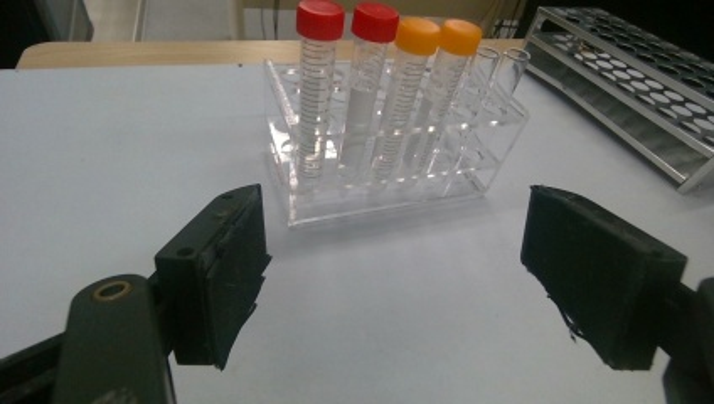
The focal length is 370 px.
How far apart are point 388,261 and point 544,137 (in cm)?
23.7

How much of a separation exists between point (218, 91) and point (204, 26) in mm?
2014

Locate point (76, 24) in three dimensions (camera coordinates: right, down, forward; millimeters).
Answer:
(-1079, -685, 1396)

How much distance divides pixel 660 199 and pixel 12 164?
1.619 feet

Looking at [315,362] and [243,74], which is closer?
[315,362]

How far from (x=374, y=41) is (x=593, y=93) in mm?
337

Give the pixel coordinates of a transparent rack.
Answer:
(396, 191)

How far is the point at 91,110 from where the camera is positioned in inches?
11.12

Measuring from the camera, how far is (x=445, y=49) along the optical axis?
185mm

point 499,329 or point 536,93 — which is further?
point 536,93

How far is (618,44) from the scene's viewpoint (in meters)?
0.36

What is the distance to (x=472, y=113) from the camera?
0.750 feet

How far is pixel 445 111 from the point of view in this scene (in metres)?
0.22

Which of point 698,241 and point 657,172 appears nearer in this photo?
point 698,241

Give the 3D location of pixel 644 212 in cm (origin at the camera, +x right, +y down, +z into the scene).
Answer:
(23.7, 0.9, 29.9)

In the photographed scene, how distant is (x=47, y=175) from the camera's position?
23.0 centimetres

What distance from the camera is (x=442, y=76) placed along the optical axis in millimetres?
195

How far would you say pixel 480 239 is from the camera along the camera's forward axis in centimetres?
24.9
